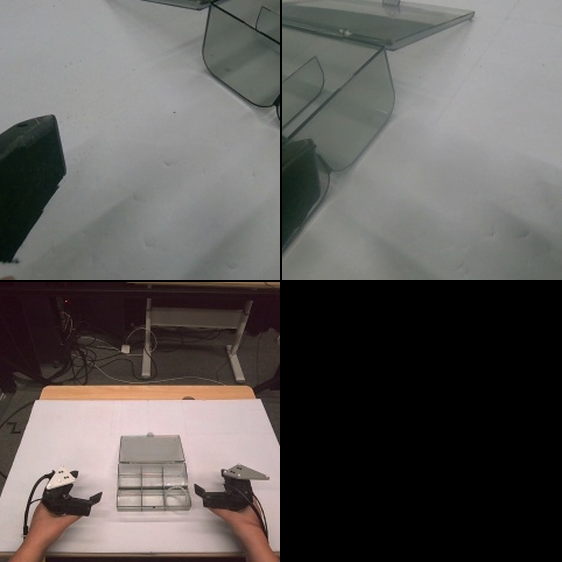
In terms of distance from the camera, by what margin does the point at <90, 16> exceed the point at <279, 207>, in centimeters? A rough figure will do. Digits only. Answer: 9
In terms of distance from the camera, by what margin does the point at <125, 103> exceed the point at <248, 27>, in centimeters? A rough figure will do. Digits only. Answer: 3
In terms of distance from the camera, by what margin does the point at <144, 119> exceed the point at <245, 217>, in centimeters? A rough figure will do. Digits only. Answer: 3
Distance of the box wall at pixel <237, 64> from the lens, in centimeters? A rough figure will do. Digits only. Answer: 15
